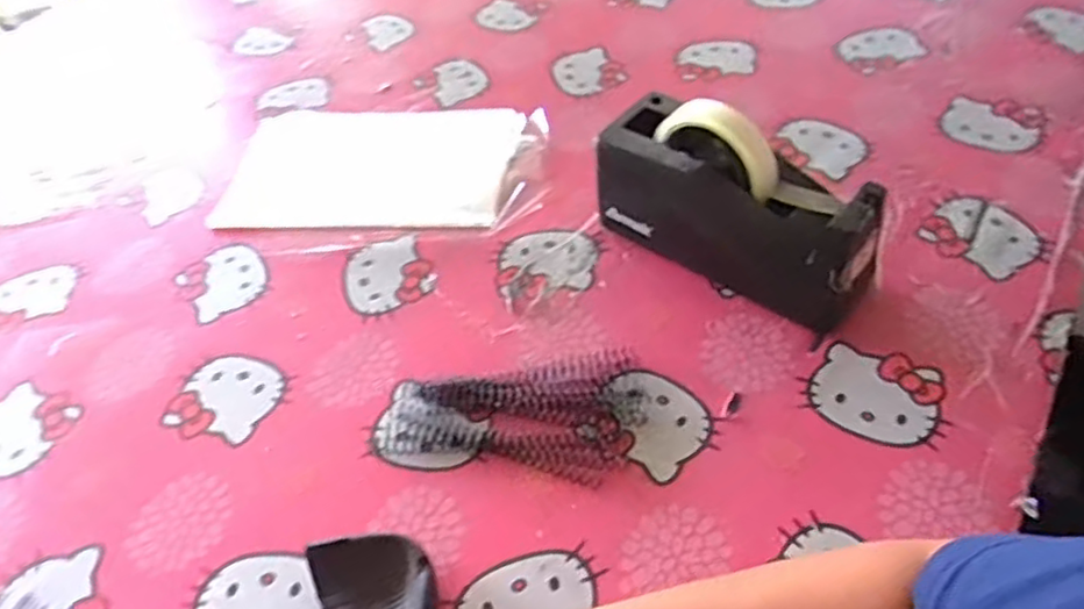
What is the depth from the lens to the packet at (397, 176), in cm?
70.8
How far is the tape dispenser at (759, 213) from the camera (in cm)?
55.2
